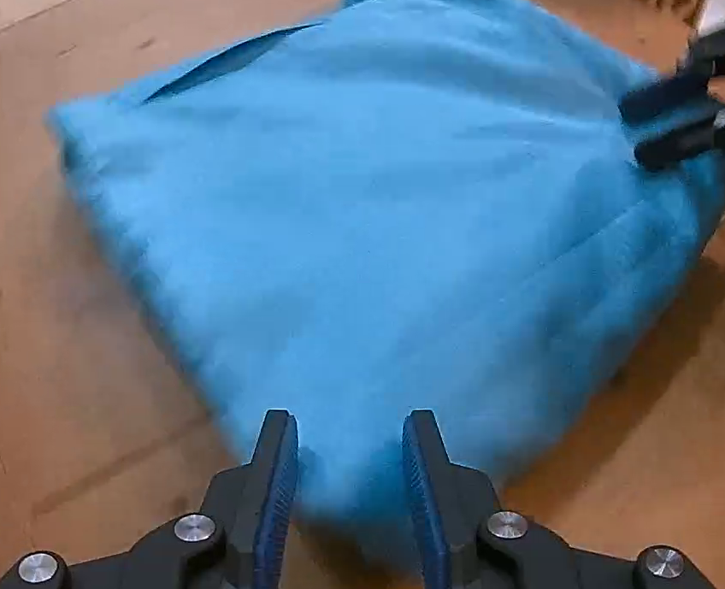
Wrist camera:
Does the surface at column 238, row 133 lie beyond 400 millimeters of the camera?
no
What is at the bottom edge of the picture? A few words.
Black gripper fingers
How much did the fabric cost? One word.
Unknown
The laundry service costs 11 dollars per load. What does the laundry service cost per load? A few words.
11 dollars
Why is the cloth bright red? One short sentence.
The cloth is blue, not red.
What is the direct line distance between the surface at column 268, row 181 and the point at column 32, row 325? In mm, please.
133 millimeters
